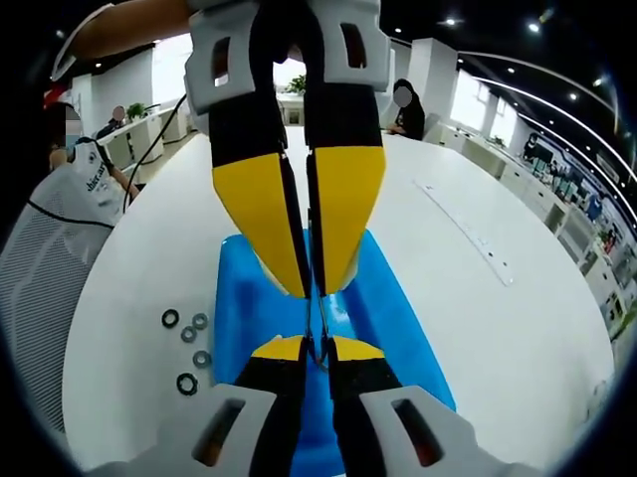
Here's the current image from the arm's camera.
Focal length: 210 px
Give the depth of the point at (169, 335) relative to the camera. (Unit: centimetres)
13.4
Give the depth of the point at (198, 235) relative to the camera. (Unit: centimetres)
22.7
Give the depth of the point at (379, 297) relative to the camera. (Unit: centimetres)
15.2
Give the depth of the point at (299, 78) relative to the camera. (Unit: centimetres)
239.7
